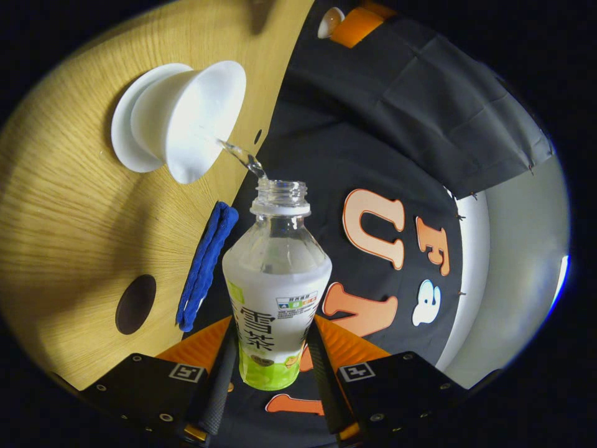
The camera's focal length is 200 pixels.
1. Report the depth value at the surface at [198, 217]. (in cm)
Approximately 35 cm.
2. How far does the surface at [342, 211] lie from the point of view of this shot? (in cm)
Approximately 66 cm.
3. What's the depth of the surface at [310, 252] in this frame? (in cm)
Approximately 9 cm.
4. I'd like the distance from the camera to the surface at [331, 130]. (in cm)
Approximately 77 cm.
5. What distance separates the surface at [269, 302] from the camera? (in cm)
Approximately 8 cm.
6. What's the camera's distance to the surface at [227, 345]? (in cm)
Approximately 9 cm.
